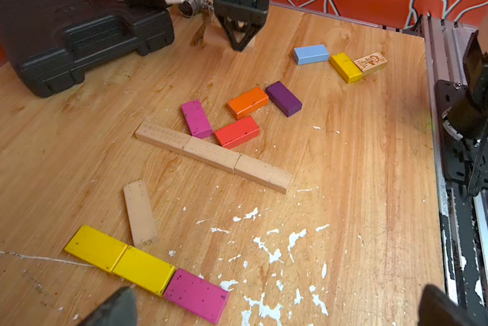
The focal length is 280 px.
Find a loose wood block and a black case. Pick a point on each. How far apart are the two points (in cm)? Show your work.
Loose wood block: pixel (139, 211), depth ≈ 33.2 cm
Black case: pixel (78, 26), depth ≈ 43.6 cm
Gap across the image ≈ 28.3 cm
Depth gap = 43.6 - 33.2 = 10.4 cm
Straight-line distance = √(gap across the image² + depth gap²) = √(28.3² + 10.4²) = 30.2 cm
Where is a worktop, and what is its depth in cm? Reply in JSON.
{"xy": [0, 180], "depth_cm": 35.8}
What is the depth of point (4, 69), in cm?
46.5
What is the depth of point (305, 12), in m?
0.649
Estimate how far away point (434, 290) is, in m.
0.091
